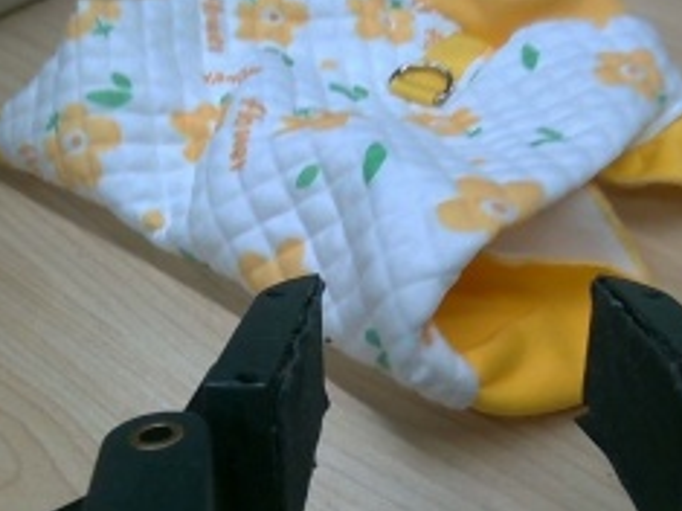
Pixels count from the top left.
<question>How far does the surface at (271, 222) lie from the point of view of this shot? Answer in cm.</question>
<answer>18 centimetres</answer>
<question>Which one is closer up, the surface at (88, 65) or the surface at (265, 1)?</question>
<answer>The surface at (88, 65)</answer>
<question>Tell me if the surface at (53, 13) is nearer to the camera than 25 centimetres. (Y/N)</question>
<answer>N</answer>
